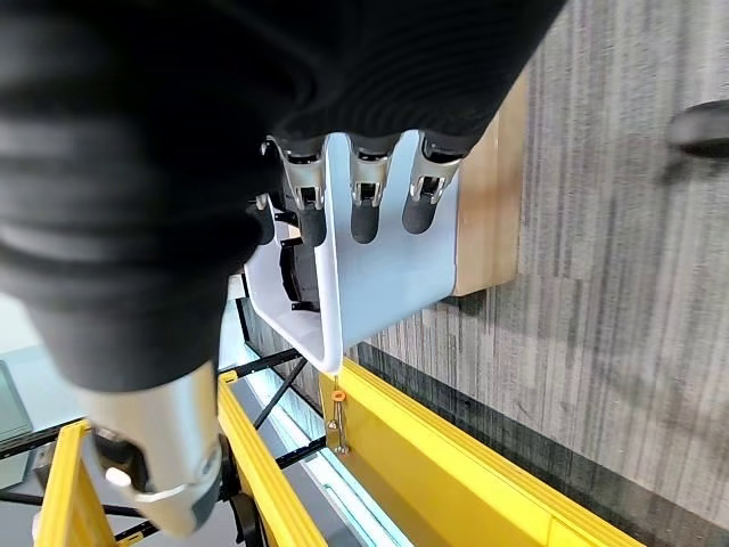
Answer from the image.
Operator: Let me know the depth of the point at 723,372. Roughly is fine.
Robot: Roughly 0.44 meters.
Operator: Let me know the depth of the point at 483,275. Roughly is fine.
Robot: Roughly 0.60 meters.
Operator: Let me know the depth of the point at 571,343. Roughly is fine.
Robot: Roughly 0.60 meters.
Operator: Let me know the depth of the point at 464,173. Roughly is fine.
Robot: Roughly 0.53 meters.
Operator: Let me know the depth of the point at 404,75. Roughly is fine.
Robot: Roughly 0.06 meters.
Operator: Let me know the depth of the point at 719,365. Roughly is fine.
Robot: Roughly 0.45 meters.
